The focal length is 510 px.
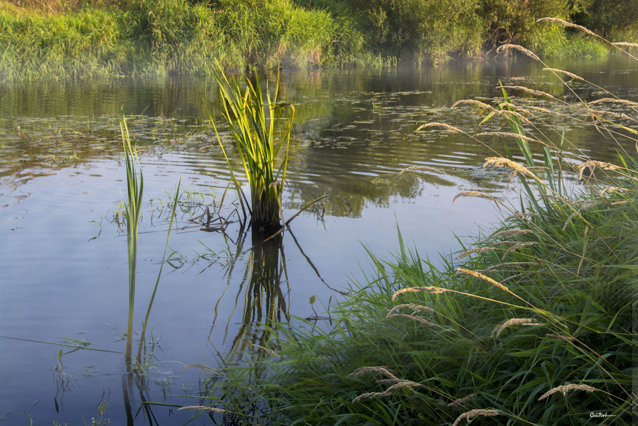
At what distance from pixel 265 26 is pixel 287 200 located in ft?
43.9

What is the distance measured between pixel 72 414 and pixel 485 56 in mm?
26276

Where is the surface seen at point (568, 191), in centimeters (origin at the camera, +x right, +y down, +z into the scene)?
(229, -20, 464)

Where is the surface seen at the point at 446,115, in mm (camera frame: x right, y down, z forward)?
(2371, -1816, 9422)

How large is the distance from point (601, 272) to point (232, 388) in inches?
60.2

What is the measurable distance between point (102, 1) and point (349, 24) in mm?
9621

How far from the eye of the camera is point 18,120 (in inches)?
335

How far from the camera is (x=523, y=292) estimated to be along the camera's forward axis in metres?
2.00

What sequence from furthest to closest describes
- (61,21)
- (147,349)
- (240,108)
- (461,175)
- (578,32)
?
1. (578,32)
2. (61,21)
3. (461,175)
4. (240,108)
5. (147,349)

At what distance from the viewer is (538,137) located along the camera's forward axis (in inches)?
299

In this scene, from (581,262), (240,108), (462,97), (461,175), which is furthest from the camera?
(462,97)

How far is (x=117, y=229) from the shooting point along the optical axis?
4.12m

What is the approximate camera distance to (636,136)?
25.5 ft

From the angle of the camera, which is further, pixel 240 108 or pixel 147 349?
pixel 240 108

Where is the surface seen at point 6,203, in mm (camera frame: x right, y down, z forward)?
(-2831, -89, 4586)

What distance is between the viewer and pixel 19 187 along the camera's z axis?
5.05m

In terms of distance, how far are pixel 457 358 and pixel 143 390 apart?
138cm

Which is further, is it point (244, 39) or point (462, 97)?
point (244, 39)

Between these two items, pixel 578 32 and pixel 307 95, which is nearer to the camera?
pixel 307 95

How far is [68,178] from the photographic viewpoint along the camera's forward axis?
542cm

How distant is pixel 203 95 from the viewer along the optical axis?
480 inches

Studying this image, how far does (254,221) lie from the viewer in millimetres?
4070

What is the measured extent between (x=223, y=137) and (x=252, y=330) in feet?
18.3
